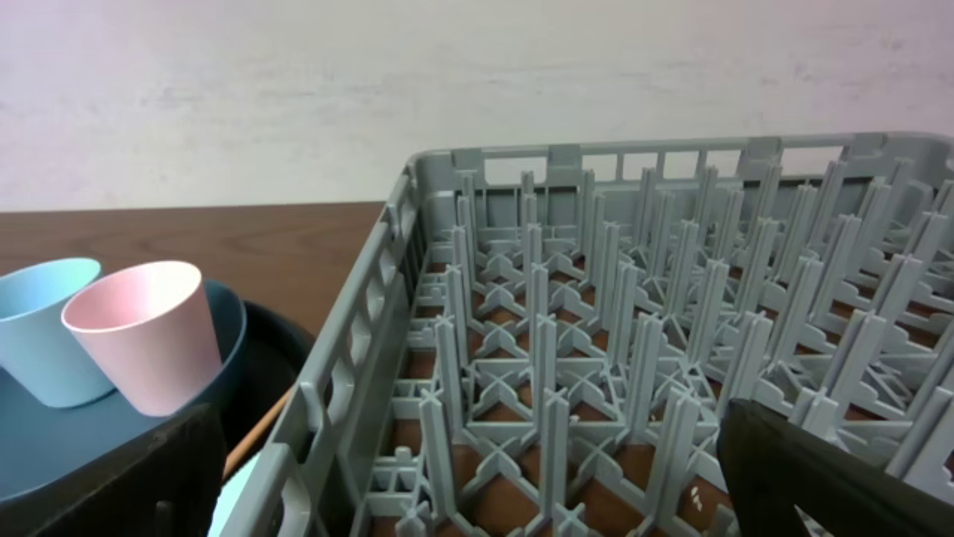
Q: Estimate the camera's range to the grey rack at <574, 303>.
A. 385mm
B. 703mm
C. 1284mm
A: A
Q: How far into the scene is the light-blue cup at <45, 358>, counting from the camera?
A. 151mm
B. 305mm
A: B
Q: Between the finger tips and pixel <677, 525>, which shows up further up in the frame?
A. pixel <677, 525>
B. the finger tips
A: B
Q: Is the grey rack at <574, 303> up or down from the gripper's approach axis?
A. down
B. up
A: A
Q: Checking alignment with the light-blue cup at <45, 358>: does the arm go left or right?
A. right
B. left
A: B
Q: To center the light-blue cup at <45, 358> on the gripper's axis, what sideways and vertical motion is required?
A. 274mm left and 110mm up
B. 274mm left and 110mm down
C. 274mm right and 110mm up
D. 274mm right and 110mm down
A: B
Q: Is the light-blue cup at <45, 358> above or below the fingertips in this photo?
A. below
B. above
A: B
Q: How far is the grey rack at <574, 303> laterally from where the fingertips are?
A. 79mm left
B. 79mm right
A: B
